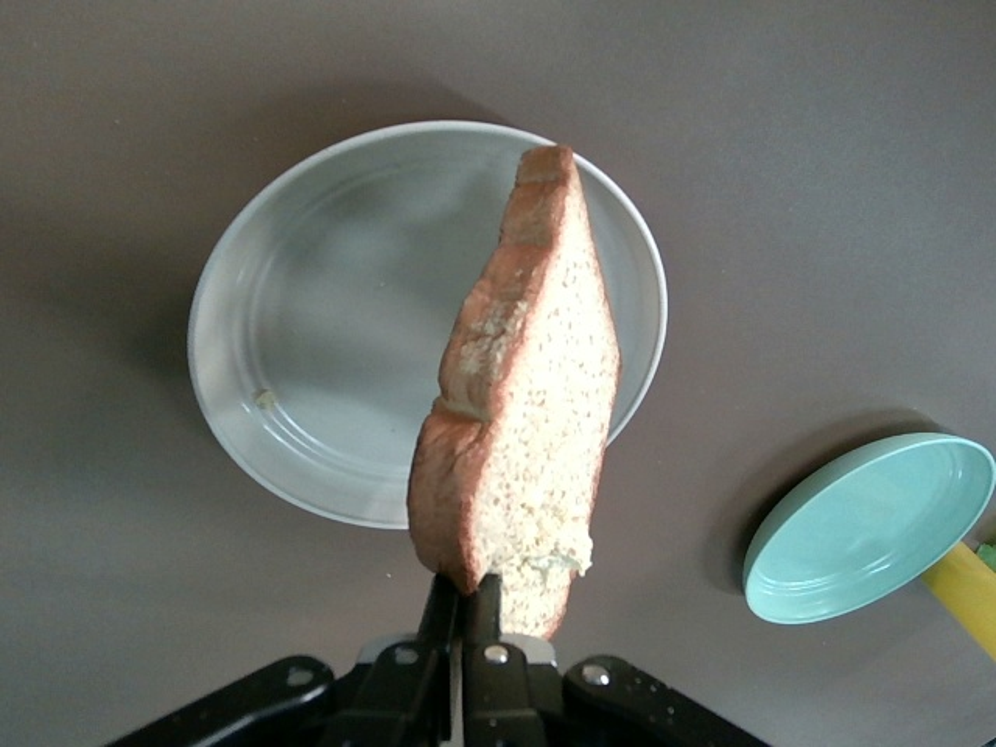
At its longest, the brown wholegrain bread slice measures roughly 12 cm.
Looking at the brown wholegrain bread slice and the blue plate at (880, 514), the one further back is the blue plate.
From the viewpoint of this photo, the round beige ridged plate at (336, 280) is 24 cm away.
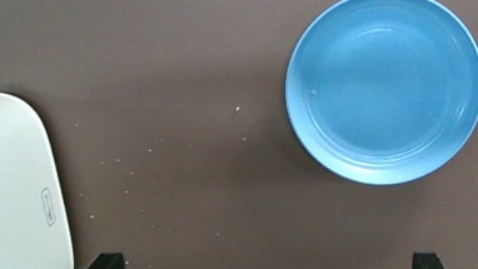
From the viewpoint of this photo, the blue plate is 50 cm away.
